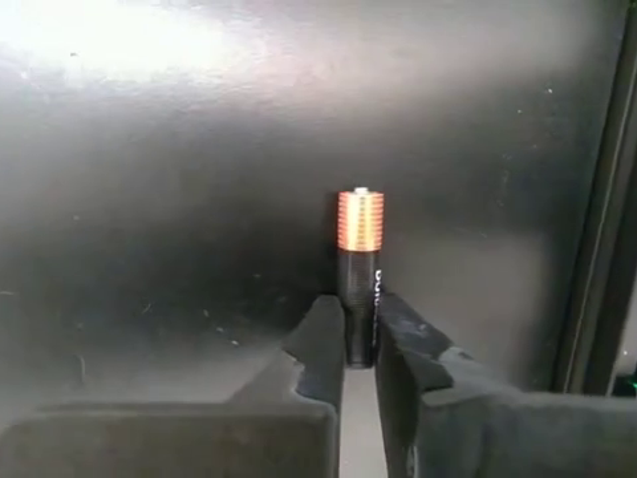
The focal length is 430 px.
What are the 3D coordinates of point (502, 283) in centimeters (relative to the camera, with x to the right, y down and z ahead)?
(4.8, 1.2, 11.6)

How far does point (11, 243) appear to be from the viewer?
0.281 feet

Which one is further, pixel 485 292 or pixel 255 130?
pixel 485 292

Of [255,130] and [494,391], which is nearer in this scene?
[494,391]

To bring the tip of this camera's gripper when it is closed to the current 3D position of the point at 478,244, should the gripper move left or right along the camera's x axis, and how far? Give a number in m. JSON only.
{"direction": "right", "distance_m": 0.035}

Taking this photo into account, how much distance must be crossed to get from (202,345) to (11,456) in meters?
0.065

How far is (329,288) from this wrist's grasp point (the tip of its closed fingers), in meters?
0.008

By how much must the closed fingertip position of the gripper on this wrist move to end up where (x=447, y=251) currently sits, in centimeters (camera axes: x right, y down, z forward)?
(2.7, -1.6, 0.1)

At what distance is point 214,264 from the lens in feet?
0.320

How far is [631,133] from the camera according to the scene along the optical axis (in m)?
0.113

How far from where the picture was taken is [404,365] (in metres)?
0.072

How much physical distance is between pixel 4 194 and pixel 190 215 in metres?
0.037

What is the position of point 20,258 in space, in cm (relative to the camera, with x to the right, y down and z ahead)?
(-6.2, 0.4, 8.7)

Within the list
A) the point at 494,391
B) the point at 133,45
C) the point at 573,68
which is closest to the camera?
the point at 494,391

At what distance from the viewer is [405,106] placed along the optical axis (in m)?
0.101

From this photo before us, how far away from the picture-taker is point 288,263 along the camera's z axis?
0.333 feet

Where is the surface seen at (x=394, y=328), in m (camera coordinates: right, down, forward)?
(0.015, 0.017, 0.085)

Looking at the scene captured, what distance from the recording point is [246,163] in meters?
0.095

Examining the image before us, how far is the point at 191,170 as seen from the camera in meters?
0.092

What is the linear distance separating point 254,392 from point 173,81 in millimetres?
64

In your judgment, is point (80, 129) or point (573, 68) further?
point (573, 68)

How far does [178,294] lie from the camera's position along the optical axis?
0.317ft

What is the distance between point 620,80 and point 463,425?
0.354 ft

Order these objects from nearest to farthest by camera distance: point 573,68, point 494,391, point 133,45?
1. point 494,391
2. point 133,45
3. point 573,68

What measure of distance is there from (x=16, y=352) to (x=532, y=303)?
4.98 inches

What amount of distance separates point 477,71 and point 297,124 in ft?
0.146
